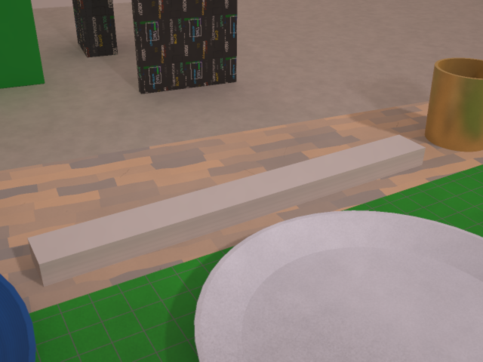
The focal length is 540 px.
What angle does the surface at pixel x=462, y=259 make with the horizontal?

30 deg

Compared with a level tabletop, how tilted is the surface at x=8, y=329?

38 deg

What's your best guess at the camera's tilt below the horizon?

29 deg

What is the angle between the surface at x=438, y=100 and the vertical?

3 deg

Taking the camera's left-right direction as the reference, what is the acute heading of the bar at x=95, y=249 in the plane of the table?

31 deg

